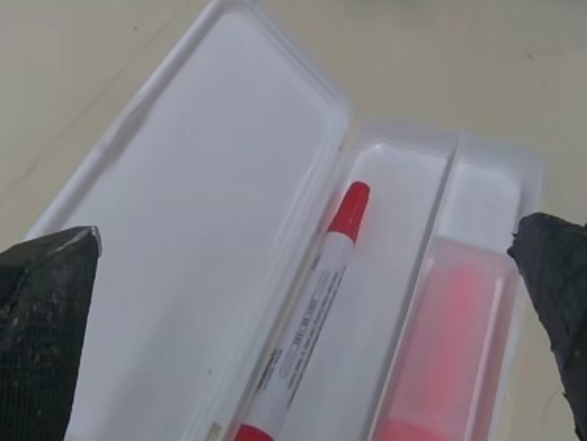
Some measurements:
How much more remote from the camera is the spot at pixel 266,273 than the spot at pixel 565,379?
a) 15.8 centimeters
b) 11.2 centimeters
a
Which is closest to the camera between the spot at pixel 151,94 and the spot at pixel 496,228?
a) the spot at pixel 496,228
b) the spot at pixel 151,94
b
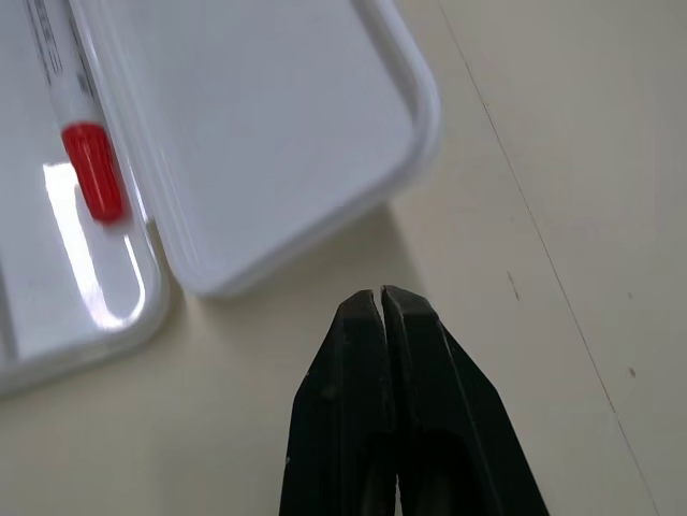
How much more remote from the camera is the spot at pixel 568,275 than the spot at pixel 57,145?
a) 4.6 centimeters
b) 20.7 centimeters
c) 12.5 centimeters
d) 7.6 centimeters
a
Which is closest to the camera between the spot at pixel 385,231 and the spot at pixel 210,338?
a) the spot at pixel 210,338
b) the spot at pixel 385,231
a
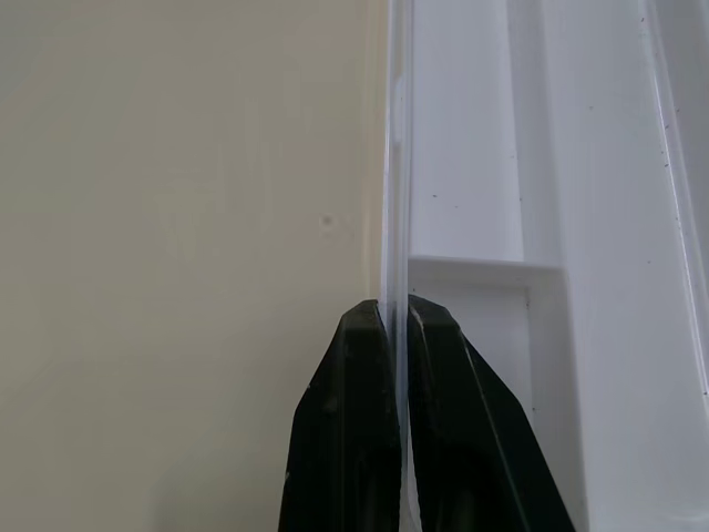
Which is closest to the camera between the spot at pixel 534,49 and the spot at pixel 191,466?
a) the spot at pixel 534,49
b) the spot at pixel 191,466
b
